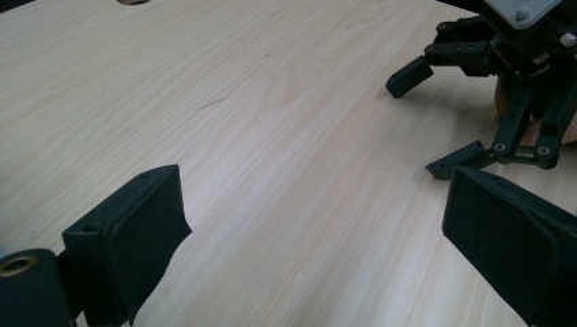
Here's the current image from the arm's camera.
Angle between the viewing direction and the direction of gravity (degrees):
36
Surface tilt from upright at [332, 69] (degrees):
90
